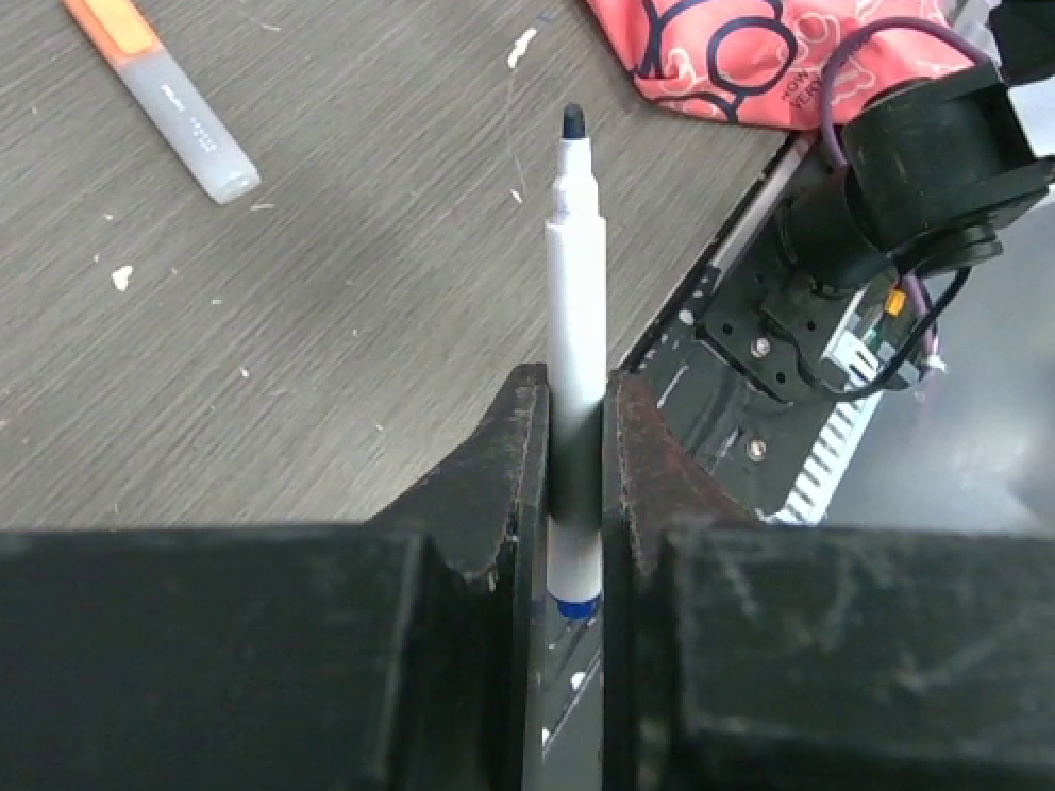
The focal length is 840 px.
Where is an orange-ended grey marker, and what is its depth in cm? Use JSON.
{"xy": [166, 113], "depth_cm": 35.9}
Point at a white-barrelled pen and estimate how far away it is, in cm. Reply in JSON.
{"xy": [577, 273], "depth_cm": 12.2}
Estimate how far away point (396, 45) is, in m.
0.43
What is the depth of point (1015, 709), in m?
0.03
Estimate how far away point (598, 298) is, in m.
0.12
